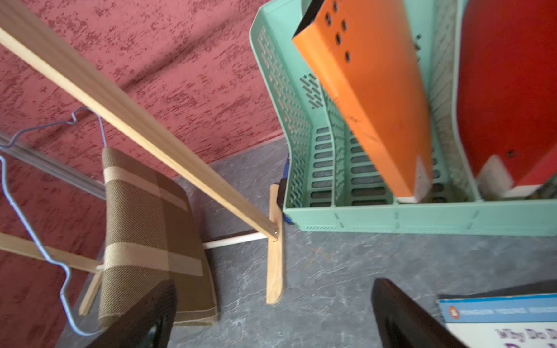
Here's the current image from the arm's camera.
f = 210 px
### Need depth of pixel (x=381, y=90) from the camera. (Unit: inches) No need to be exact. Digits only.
8

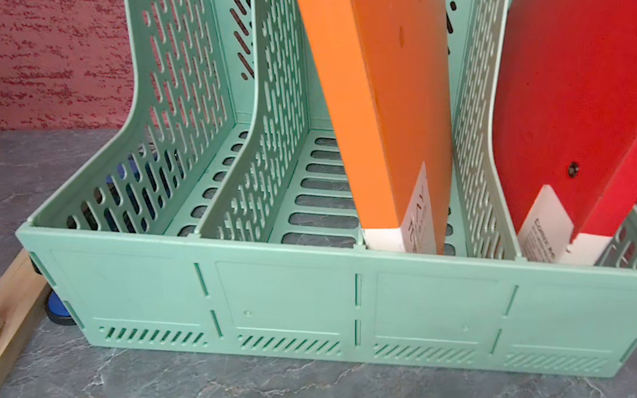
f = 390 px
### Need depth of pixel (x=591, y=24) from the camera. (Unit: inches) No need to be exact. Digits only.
7

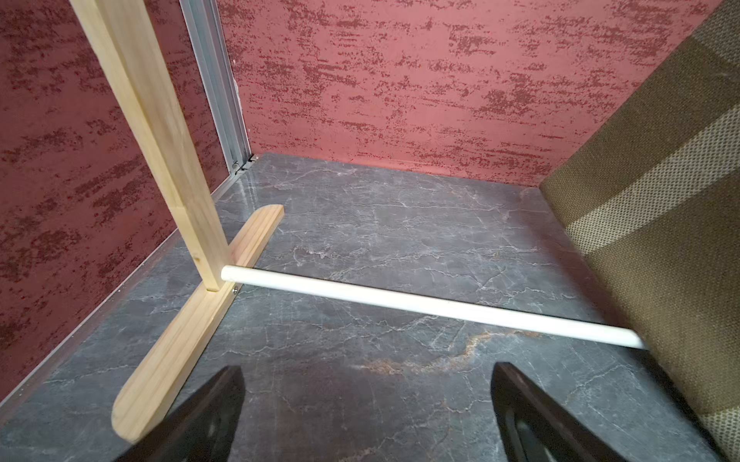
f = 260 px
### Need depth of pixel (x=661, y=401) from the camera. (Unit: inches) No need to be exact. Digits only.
8

